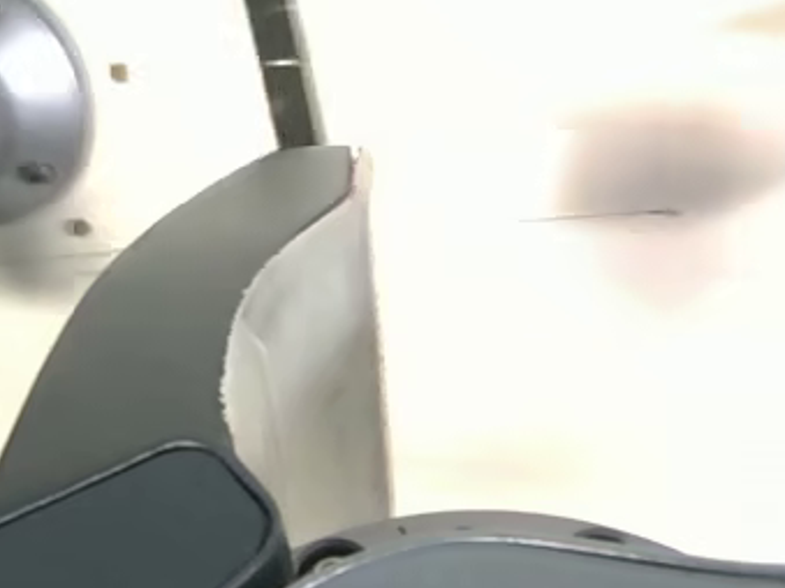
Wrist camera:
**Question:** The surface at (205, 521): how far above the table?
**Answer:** Its height is 255 mm.

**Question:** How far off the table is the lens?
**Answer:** It's 304 mm up.

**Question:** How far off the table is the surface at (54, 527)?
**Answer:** Its height is 256 mm.

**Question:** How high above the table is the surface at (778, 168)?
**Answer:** Its height is 0 mm.

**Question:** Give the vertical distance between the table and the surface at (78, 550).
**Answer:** Its height is 258 mm.

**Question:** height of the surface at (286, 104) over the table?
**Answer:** It's 0 mm up.

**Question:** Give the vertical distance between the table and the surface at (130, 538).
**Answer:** Its height is 257 mm.

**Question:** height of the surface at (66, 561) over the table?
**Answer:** It's 259 mm up.

